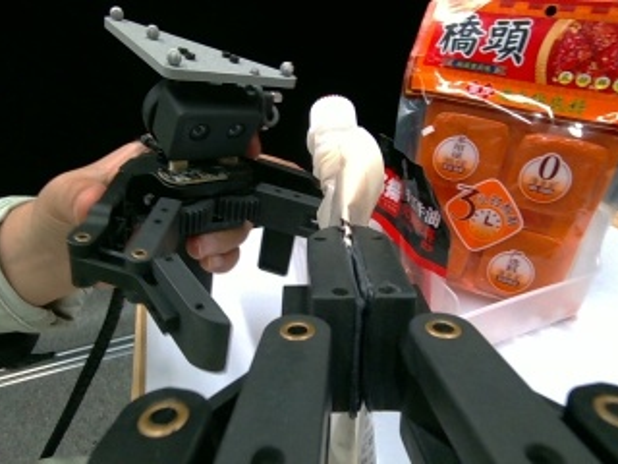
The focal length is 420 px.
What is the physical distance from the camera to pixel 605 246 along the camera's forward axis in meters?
0.437

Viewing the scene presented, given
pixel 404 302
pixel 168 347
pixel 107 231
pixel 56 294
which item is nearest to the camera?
pixel 404 302

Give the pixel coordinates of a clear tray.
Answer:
(522, 302)

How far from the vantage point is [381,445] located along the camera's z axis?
0.263m

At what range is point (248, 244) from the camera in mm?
488

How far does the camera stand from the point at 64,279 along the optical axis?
0.824 ft

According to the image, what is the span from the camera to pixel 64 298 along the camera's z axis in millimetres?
269

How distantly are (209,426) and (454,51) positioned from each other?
13.65 inches

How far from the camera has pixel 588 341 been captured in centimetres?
32.6

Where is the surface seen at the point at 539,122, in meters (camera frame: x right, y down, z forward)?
(0.171, -0.081, 0.310)

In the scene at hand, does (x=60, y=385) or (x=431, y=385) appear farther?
(x=60, y=385)

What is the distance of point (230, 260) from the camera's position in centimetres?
23.5

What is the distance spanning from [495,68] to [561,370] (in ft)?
0.754

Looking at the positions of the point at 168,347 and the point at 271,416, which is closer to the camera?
the point at 271,416

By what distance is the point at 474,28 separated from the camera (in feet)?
1.061

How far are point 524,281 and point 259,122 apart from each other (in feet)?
0.855

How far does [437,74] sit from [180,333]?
0.291 meters

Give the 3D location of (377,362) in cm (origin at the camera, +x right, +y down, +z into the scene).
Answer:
(1.3, 2.5, 8.1)
